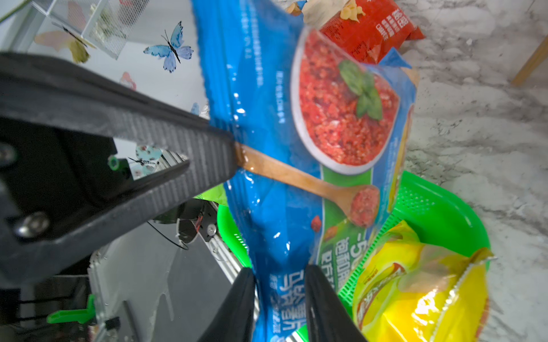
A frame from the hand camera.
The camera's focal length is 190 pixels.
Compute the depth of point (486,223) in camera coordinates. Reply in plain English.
Along the camera's viewing axis, point (486,223) is 28.3 cm out.
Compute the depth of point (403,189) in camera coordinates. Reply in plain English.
Along the camera's viewing axis, point (403,189) is 28.2 cm out.
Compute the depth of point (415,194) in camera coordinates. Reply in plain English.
Along the camera's viewing axis, point (415,194) is 26.8 cm out.
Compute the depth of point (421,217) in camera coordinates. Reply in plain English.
Along the camera's viewing axis, point (421,217) is 30.1 cm out.
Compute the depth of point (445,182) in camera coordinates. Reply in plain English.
Along the camera's viewing axis, point (445,182) is 31.7 cm out.
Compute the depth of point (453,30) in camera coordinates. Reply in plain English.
Along the camera's viewing axis, point (453,30) is 36.6 cm out.
